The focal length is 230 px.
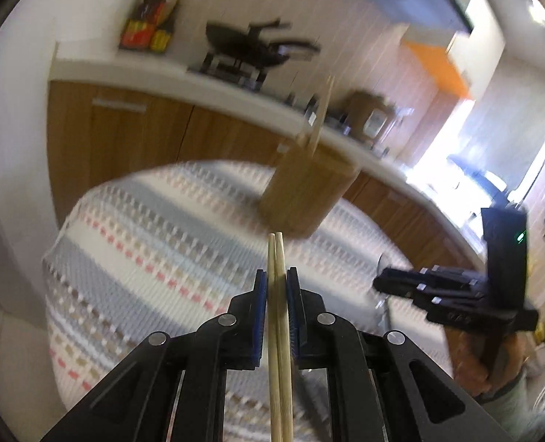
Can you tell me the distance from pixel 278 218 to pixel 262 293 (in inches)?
7.88

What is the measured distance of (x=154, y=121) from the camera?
0.43 metres

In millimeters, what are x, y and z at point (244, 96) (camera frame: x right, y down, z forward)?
(-64, -273, 442)

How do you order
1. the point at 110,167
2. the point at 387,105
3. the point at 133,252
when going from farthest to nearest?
1. the point at 387,105
2. the point at 110,167
3. the point at 133,252

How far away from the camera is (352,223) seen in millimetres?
441

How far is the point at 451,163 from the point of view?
4.040ft

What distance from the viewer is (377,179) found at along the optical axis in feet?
2.40

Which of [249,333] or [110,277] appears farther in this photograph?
[110,277]

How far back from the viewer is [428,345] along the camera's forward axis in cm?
27.0

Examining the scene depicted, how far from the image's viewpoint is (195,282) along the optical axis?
19.9 centimetres

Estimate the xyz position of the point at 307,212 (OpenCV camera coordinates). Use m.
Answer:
(0.044, -0.011, 0.285)

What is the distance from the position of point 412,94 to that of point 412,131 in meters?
0.30

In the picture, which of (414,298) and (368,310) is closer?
(414,298)

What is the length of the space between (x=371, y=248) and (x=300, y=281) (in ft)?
0.70

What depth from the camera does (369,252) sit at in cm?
38.9

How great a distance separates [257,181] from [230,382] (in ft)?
1.02

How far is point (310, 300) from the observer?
0.306 ft

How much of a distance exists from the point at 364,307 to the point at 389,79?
1.35m

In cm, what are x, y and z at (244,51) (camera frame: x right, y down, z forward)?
(-8.5, -50.2, 53.2)

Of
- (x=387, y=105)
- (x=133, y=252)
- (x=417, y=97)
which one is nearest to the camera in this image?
(x=133, y=252)

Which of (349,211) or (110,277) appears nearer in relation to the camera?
(110,277)

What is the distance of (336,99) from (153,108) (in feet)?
3.27

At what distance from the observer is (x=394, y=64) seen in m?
0.96
